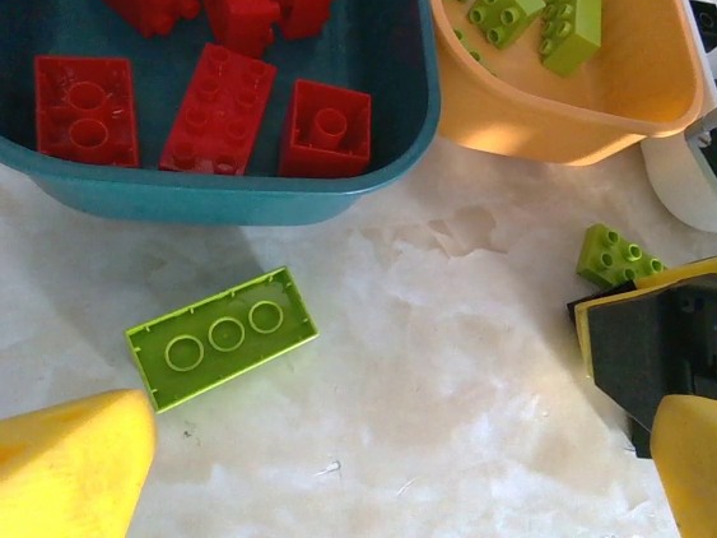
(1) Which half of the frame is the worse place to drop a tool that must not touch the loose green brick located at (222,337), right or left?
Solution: Left.
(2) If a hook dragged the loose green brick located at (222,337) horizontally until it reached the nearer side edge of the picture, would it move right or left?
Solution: Left.
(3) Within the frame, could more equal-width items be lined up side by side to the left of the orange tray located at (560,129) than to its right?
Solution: Yes.
